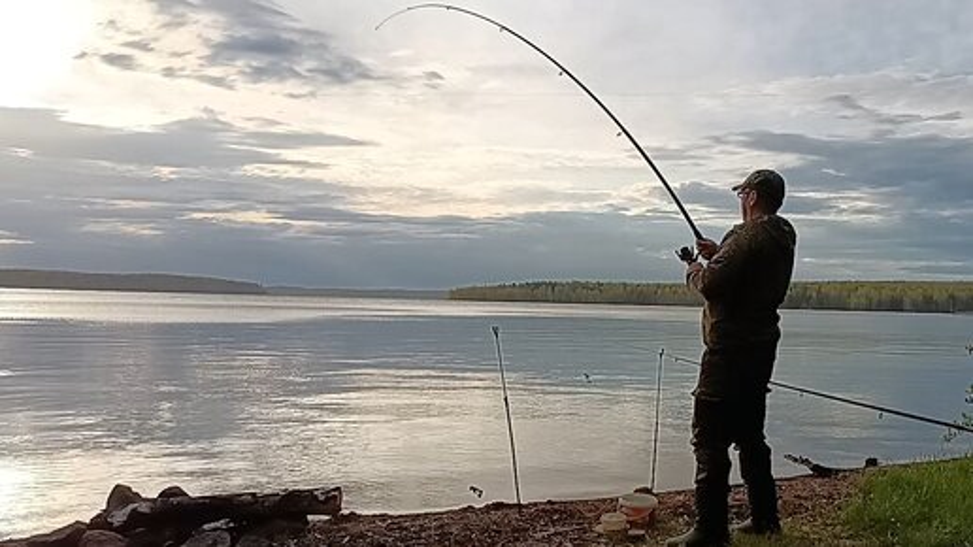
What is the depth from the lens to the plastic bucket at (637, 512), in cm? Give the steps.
Edge pixels: (617, 505), (658, 505)
Physical span parallel to the image plane ≈ 28.7 cm
Span in pixels = 658 - 617 = 41 px
Focal length ≈ 1050 px
Distance from the camera = focal length · physical span / span in pixels = 1050 · 28.7 / 41 = 735.0 cm
